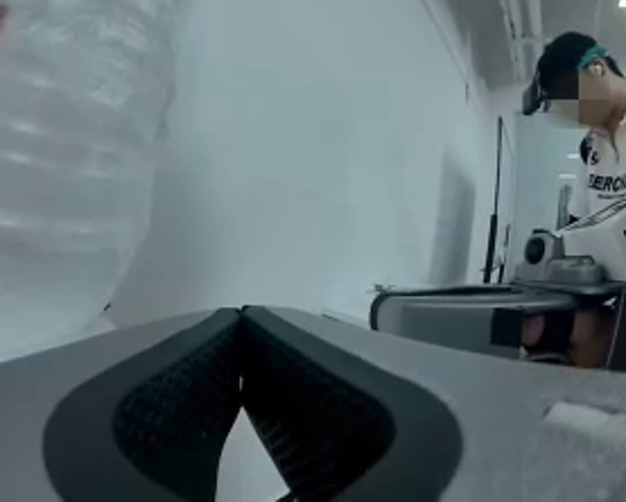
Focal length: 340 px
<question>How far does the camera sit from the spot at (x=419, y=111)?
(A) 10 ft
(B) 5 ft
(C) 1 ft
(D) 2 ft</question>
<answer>(B) 5 ft</answer>
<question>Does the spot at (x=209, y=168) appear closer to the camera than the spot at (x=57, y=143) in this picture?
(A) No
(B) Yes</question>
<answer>(A) No</answer>
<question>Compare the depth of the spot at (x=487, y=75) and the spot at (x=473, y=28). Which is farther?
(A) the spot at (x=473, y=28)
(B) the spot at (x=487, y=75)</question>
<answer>(B) the spot at (x=487, y=75)</answer>
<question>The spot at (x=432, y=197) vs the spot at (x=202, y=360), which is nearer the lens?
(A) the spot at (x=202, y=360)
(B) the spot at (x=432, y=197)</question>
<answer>(A) the spot at (x=202, y=360)</answer>
